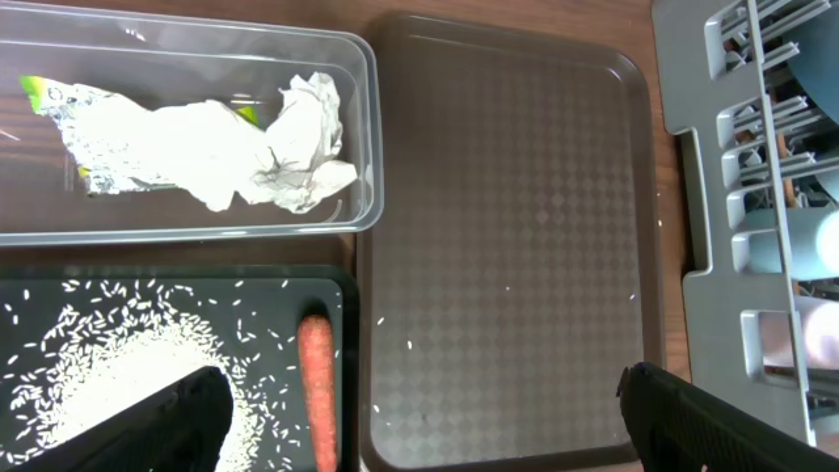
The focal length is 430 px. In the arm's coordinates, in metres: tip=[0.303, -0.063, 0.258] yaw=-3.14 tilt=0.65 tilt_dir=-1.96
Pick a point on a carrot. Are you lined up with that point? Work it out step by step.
Carrot: pixel (316, 329)
Where the gripper would land if it went straight down: (329, 320)
Offset right in the image ≈ -0.011 m
Offset up in the image ≈ -0.005 m
Image right, in the arm's axes = (cos(yaw), sin(yaw)) = (cos(-3.14), sin(-3.14)) = (-1.000, -0.002)
Image up, in the arm's axes = (-sin(yaw), cos(yaw)) = (0.002, -1.000)
Move = offset right · image right + offset up · image up = -0.011 · (-1.000, -0.002) + (-0.005) · (0.002, -1.000) = (0.011, 0.005) m
Target = tip + move = (0.303, -0.063) + (0.011, 0.005) = (0.314, -0.058) m
Distance to move = √(0.011² + 0.005²) = 0.012 m
Lined up (within 0.02 m)? 0.012 < 0.02, so yes
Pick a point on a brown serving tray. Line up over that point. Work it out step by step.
Brown serving tray: pixel (507, 251)
Where the gripper would land if it went straight down: (329, 320)
Offset right in the image ≈ 0.161 m
Offset up in the image ≈ 0.065 m
Image right, in the arm's axes = (cos(yaw), sin(yaw)) = (cos(-3.14), sin(-3.14)) = (-1.000, -0.002)
Image up, in the arm's axes = (-sin(yaw), cos(yaw)) = (0.002, -1.000)
Move = offset right · image right + offset up · image up = 0.161 · (-1.000, -0.002) + 0.065 · (0.002, -1.000) = (-0.161, -0.065) m
Target = tip + move = (0.303, -0.063) + (-0.161, -0.065) = (0.142, -0.128) m
Distance to move = √((-0.161)² + (-0.065)²) = 0.174 m
Lined up before moving (within 0.02 m)? 0.174 ≥ 0.02, so no
